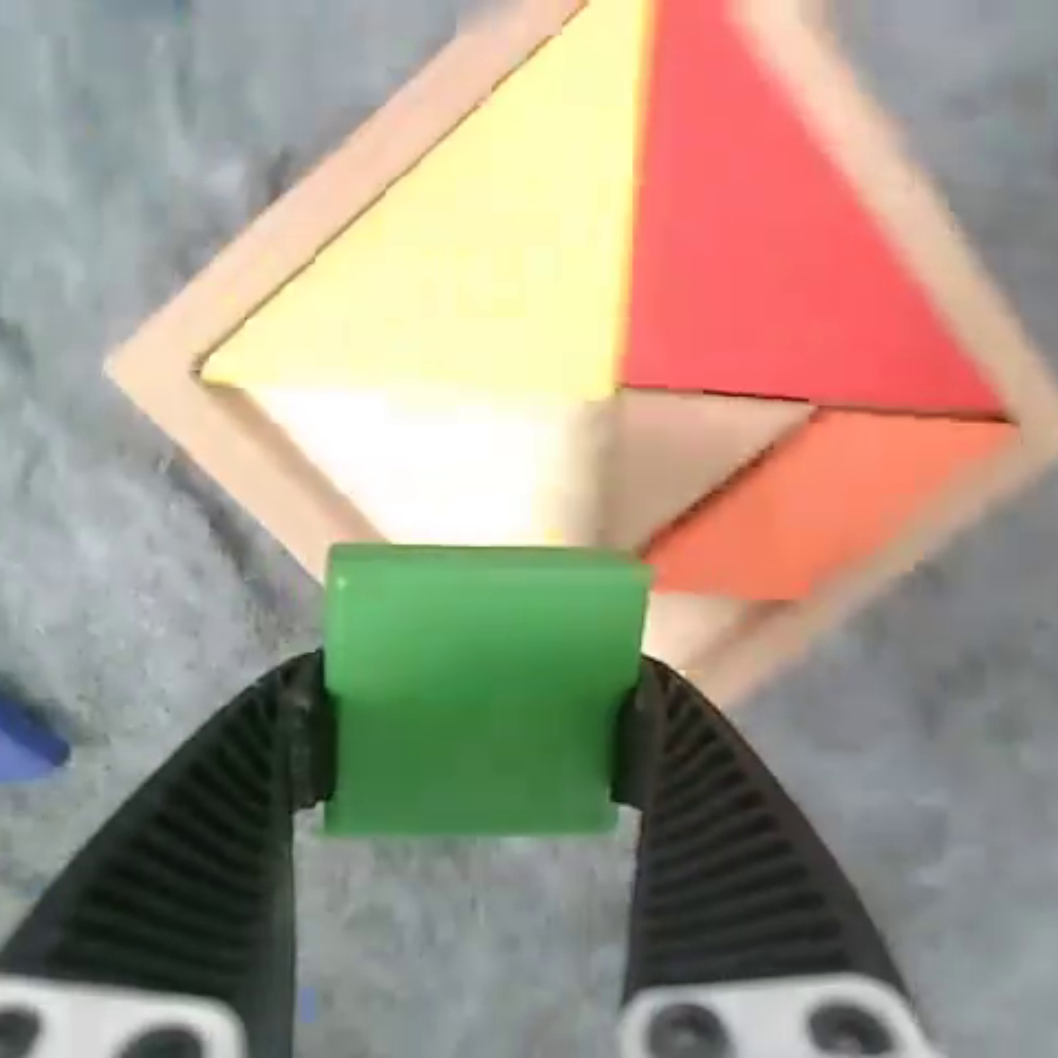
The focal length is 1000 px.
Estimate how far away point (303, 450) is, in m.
0.178
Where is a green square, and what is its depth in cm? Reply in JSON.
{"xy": [479, 662], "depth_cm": 11.4}
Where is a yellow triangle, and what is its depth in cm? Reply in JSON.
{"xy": [479, 276], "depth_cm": 16.2}
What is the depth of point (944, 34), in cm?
16.6
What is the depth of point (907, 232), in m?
0.165
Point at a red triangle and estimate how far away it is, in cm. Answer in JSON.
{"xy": [772, 292], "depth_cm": 16.6}
